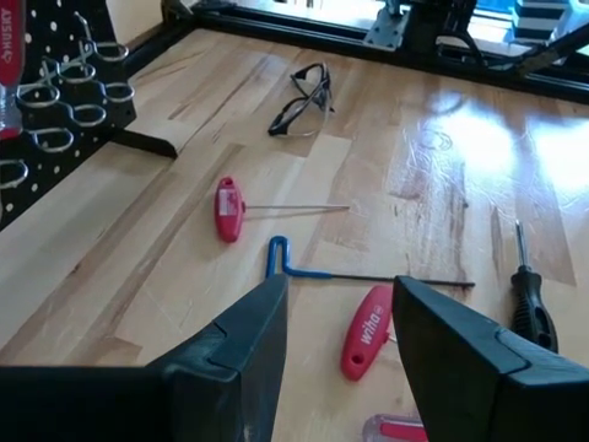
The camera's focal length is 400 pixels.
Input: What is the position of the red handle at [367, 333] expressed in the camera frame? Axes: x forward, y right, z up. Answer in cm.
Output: (27.2, 4.9, -7.4)
